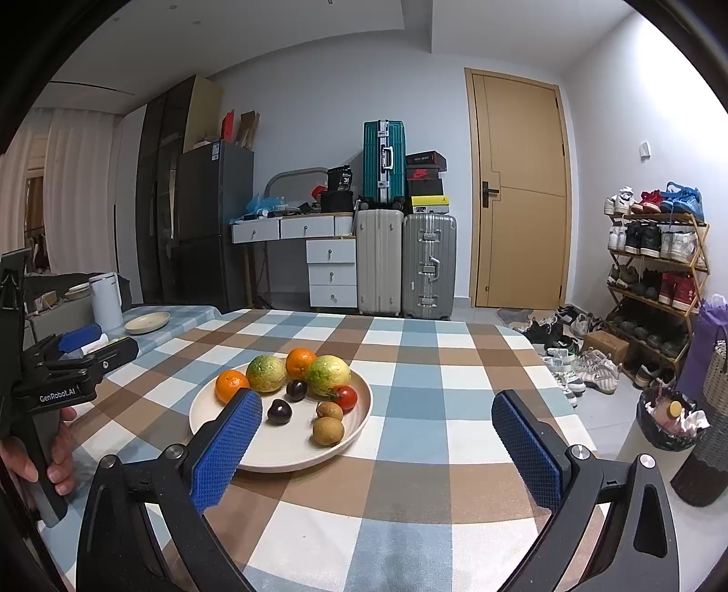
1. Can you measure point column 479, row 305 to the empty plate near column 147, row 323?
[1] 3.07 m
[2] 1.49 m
[1]
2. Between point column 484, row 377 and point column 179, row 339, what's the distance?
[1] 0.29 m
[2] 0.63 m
[2]
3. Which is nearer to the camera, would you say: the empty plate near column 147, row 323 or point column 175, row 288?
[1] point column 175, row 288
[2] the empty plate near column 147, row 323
[2]
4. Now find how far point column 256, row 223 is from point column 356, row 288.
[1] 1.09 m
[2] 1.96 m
[1]
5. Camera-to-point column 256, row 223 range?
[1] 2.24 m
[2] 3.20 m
[1]
